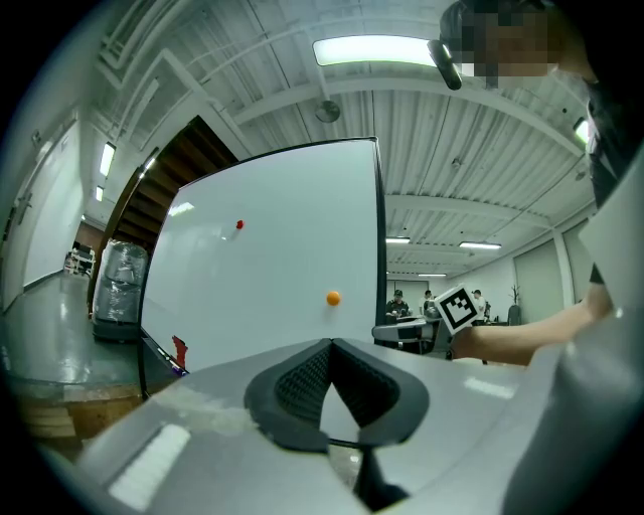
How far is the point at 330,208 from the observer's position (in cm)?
37.7

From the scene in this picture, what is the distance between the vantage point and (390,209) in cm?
245.1

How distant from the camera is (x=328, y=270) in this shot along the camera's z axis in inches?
12.92

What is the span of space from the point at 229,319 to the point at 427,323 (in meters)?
0.41

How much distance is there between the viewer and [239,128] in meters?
1.19

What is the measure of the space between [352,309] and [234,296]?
274mm

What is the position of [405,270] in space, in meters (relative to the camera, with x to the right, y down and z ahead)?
(2.191, 0.304, 3.850)

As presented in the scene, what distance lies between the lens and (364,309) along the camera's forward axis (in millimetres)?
291

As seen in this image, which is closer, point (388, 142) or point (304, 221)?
point (304, 221)

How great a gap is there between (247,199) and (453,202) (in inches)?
109.57

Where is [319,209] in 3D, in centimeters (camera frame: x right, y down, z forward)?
(-1.3, -12.9, 38.4)

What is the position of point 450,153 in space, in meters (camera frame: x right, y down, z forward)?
(1.479, -1.247, 1.260)

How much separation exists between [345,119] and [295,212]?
1.48m

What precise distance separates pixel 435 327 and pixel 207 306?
0.51 metres

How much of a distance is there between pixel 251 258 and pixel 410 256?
13.506 feet

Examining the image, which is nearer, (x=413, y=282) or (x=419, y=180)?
(x=419, y=180)

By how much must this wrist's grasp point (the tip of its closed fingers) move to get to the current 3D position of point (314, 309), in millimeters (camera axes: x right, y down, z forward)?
(-29, 50, 192)

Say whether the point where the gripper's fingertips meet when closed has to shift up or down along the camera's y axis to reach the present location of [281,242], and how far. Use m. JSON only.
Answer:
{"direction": "up", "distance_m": 0.094}

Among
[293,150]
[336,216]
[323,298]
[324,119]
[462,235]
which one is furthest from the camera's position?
[462,235]

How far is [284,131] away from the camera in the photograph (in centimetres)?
134.6

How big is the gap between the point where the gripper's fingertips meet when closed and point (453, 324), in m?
0.20

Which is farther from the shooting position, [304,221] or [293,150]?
[293,150]

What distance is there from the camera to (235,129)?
3.604 feet

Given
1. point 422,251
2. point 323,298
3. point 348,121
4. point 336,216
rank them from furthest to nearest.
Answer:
point 422,251, point 348,121, point 336,216, point 323,298

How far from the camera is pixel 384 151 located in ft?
4.79

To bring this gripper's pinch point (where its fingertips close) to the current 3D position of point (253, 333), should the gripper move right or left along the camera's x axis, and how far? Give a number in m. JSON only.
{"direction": "left", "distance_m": 0.160}

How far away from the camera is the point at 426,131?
1.11 metres
